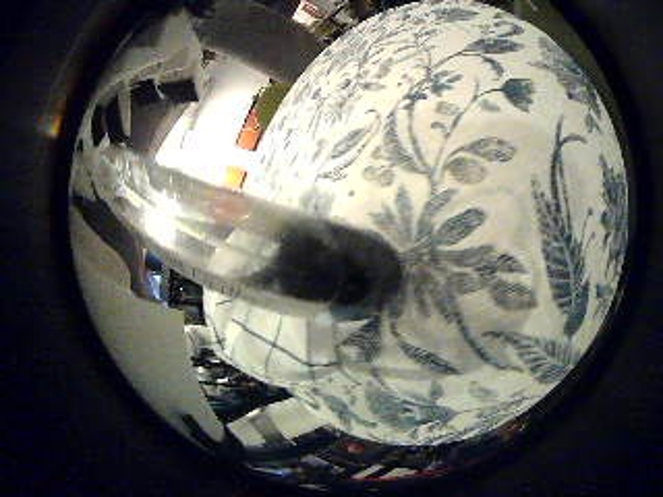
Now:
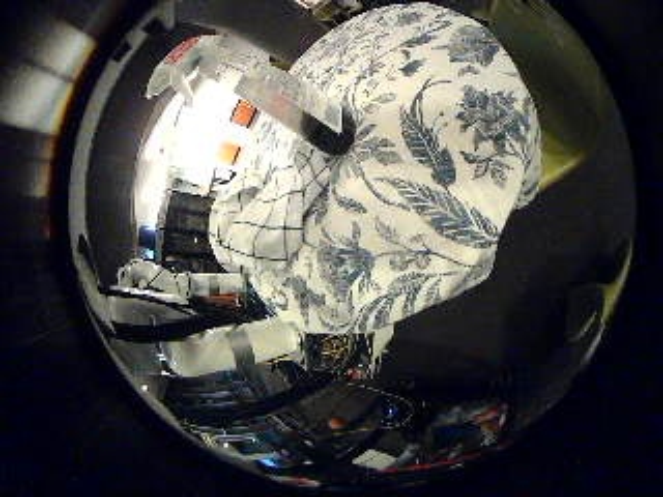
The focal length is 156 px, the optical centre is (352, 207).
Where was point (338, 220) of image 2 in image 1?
[404, 371]
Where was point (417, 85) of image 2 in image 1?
[547, 134]
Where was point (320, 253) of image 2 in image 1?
[369, 394]
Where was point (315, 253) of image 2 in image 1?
[362, 391]
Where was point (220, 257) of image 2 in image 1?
[225, 356]
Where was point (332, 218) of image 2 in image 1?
[392, 365]
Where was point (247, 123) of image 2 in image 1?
[253, 147]
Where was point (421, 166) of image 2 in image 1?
[560, 315]
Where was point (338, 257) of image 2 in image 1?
[401, 406]
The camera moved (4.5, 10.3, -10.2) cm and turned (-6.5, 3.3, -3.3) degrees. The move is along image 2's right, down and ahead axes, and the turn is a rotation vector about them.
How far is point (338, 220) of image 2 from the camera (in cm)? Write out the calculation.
In image 1: (404, 371)
Lens distortion: too large to triangulate
Depth by eye ≈ 19.5 cm
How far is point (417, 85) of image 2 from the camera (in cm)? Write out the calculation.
In image 1: (547, 134)
Lens distortion: too large to triangulate
Depth by eye ≈ 15.0 cm
